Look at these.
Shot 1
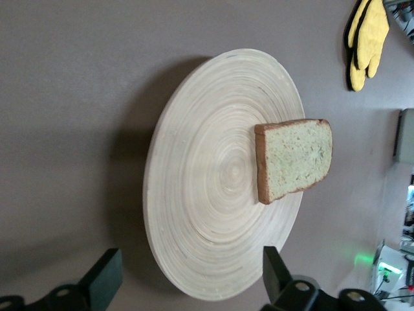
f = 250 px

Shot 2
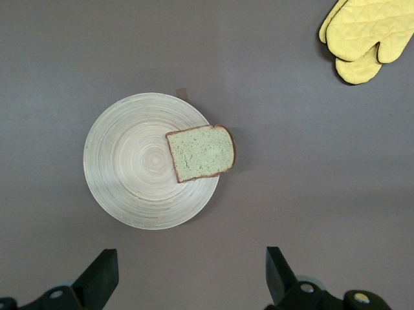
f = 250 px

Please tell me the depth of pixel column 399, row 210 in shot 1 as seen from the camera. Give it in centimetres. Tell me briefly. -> Somewhere near 142.0 centimeters.
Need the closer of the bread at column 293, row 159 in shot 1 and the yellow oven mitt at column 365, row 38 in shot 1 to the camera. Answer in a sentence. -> I'd say the bread.
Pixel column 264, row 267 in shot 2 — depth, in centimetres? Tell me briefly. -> About 60.9 centimeters.
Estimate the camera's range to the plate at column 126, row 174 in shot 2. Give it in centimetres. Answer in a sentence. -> The plate at column 126, row 174 in shot 2 sits about 57.5 centimeters away.
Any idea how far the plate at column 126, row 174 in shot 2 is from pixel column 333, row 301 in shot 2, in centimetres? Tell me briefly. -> About 53.1 centimeters, straight-line.
